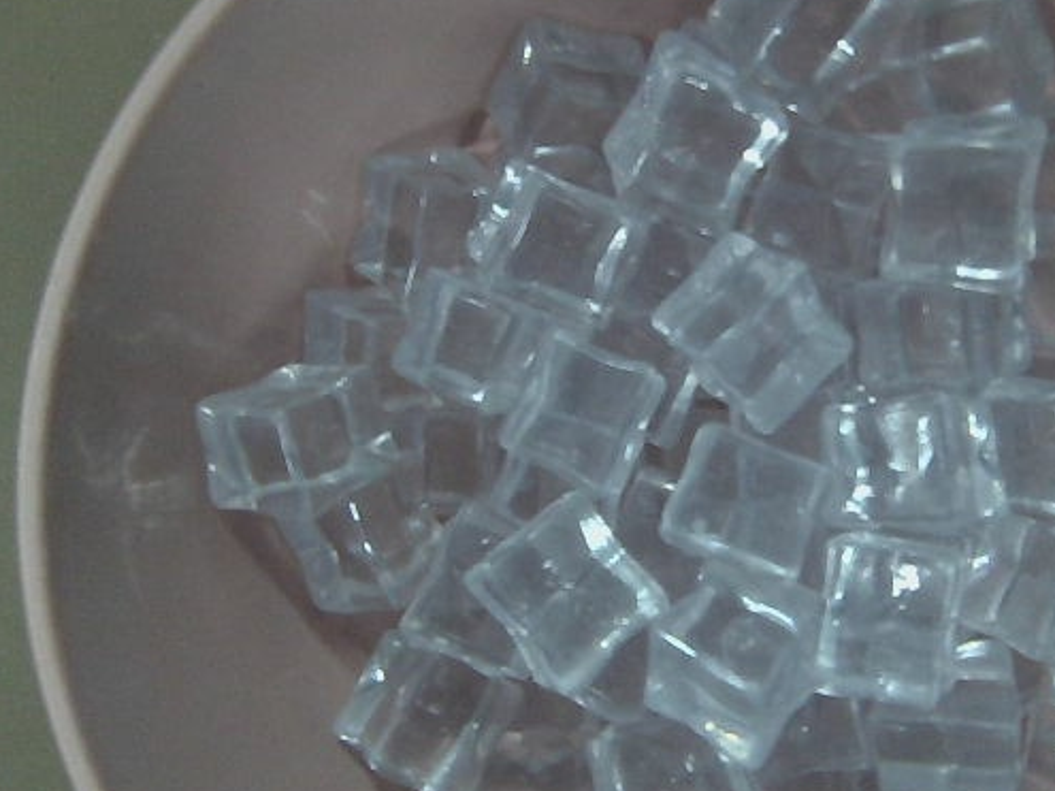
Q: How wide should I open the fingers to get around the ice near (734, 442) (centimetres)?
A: 2.3 cm
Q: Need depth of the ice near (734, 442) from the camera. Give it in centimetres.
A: 16.2 cm
